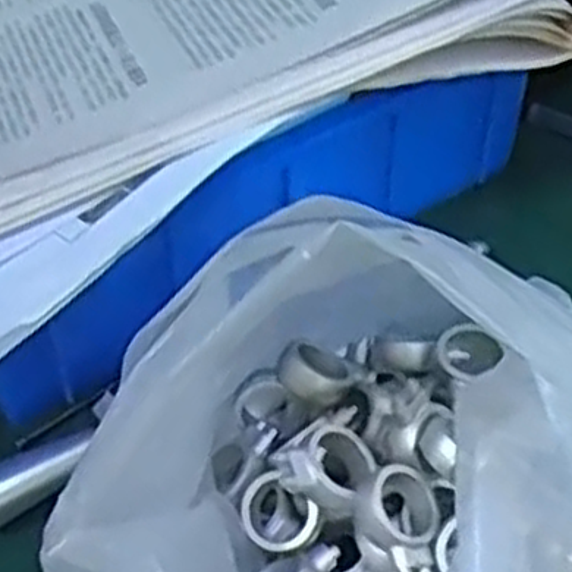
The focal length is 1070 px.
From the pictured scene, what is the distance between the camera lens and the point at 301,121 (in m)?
0.397

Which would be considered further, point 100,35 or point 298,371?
point 100,35

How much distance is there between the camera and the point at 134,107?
1.252 ft

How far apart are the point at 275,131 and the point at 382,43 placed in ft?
0.158

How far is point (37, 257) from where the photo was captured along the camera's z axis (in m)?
0.350

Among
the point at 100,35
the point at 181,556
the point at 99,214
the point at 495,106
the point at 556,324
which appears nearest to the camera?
the point at 556,324

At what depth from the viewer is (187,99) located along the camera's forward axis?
0.380 metres

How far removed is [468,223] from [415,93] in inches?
3.93

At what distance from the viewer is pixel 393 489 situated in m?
0.336

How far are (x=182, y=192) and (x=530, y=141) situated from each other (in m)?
0.241

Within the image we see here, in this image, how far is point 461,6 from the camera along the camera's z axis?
38.8 cm

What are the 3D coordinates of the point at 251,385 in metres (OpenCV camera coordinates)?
(-0.012, 0.033, 0.359)

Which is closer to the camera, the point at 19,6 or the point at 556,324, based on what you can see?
the point at 556,324

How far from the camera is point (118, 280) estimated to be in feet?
1.209

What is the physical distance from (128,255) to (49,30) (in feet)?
0.385

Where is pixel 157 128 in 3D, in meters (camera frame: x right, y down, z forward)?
(-0.045, -0.055, 0.375)

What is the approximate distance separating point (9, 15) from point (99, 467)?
0.760ft

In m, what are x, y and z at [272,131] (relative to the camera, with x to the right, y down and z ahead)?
(-0.005, -0.055, 0.382)

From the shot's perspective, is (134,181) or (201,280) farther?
(134,181)

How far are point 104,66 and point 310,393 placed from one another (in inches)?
5.70

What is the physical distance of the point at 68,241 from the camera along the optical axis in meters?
0.350

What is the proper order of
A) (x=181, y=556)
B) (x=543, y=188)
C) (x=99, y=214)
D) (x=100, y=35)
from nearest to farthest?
(x=181, y=556) → (x=99, y=214) → (x=100, y=35) → (x=543, y=188)

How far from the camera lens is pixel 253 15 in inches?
15.90
